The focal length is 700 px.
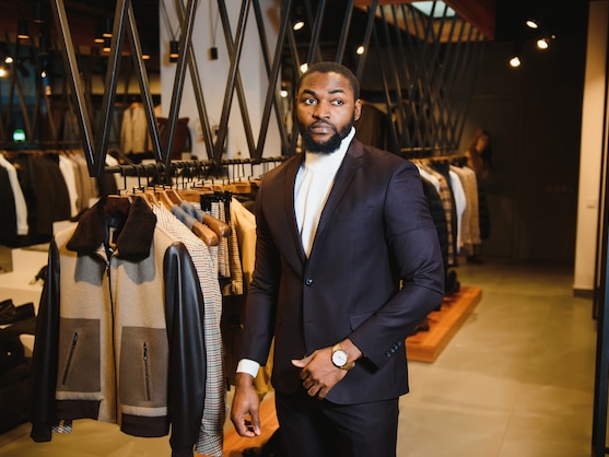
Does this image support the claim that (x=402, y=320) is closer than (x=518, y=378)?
Yes

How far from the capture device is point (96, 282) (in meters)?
2.52

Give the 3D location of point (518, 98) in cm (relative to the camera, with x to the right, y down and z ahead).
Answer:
(295, -178, 953)

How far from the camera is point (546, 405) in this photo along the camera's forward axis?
4.38 metres

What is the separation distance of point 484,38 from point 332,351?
6.93 m

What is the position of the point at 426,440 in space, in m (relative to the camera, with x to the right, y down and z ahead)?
(0.68, 1.18, 3.87)

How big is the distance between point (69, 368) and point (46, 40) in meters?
5.29

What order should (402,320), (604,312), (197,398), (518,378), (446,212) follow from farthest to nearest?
1. (446,212)
2. (518,378)
3. (604,312)
4. (197,398)
5. (402,320)

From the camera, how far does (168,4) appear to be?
21.8 feet

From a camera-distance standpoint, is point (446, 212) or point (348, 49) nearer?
point (446, 212)

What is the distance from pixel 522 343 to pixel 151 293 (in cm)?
409

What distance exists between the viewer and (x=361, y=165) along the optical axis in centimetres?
198

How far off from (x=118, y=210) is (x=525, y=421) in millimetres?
2801

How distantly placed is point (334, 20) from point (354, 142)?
7.30 meters

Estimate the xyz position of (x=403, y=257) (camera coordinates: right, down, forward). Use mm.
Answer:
(273, 79, 1904)

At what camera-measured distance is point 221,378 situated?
252 cm

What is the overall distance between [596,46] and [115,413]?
237 inches

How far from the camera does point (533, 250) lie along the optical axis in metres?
9.68

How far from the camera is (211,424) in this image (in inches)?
98.6

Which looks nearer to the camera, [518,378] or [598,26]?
[518,378]

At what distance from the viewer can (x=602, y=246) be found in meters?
2.98

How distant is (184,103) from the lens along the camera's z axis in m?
6.49

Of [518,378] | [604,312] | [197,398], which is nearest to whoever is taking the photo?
[197,398]
